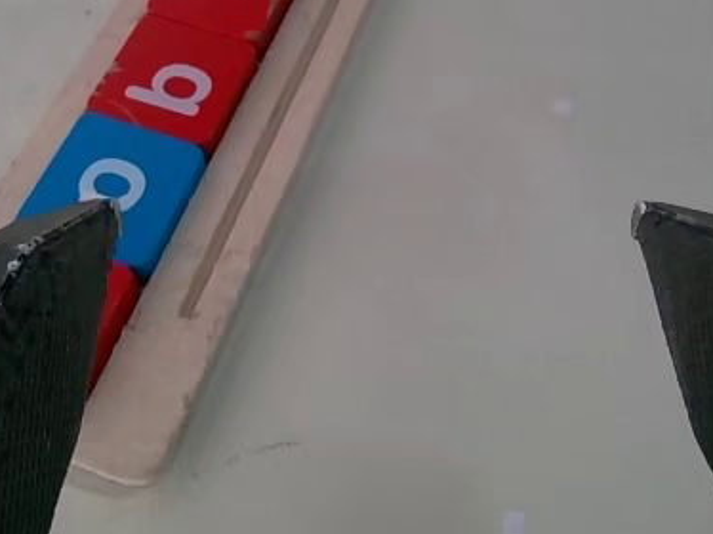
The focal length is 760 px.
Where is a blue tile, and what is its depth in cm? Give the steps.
Position in the image: (126, 163)
Edge pixels: (55, 156), (181, 216)
Apparent span = sqrt((181 - 55)**2 + (216 - 156)**2) = 140 px
Real span ~ 3.1 cm
Distance = focal length * real span / apparent span = 760 * 3.1 / 140 = 16.8 cm
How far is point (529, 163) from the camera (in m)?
0.170
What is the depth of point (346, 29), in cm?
18.9
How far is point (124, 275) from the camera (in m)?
0.148
